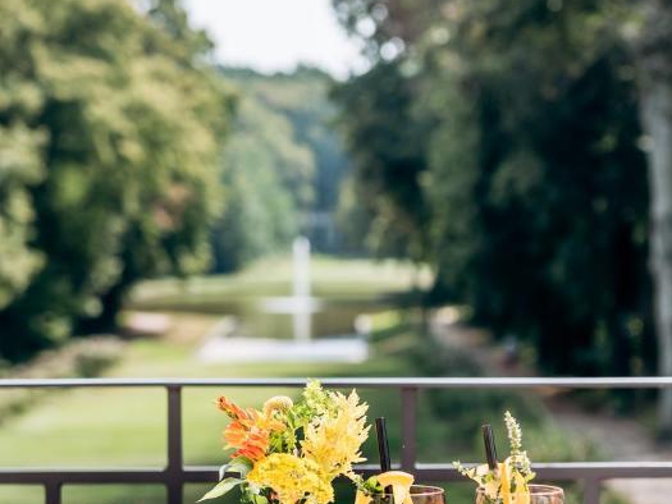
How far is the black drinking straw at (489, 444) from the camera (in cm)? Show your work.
Endpoints: (486, 423), (493, 470)
True size ≈ 5.5 cm
Size in pixels = √((493 − 486)² + (470 − 423)²) = 48 px
Focal length ≈ 1530 px
Depth = focal length × true size / size in pixels = 1530 × 5.5 / 48 = 175.3 cm
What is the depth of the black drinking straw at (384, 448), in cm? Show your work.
Endpoints: (379, 416), (386, 472)
True size ≈ 6.9 cm
Size in pixels = √((386 − 379)² + (472 − 416)²) = 56 px
Depth = focal length × true size / size in pixels = 1530 × 6.9 / 56 = 188.5 cm
